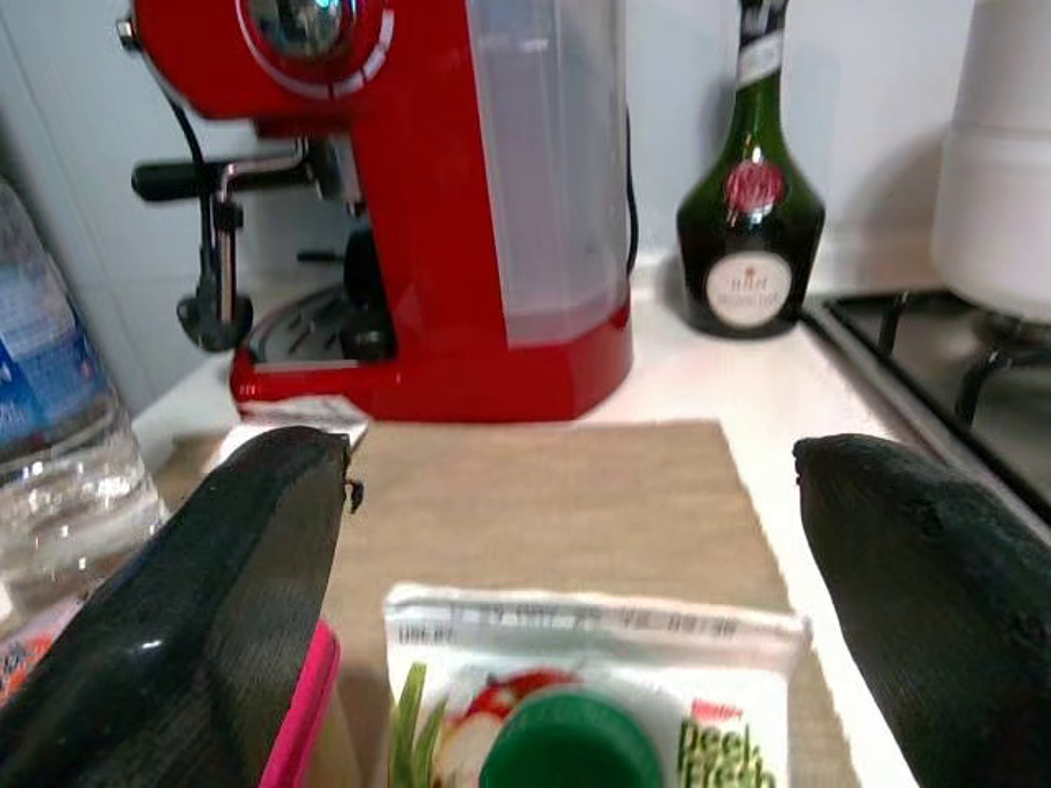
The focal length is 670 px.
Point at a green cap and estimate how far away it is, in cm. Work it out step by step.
Position in the image: (567, 746)
Edges: (496, 739), (651, 739)
Span in the image = 651 − 496 = 155 px
Actual span ≈ 2.5 cm
Depth = focal length × actual span ÷ span in the image = 670 × 2.5 ÷ 155 = 10.8 cm
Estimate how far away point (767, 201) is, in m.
0.428
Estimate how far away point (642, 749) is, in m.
0.105
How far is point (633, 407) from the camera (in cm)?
40.1
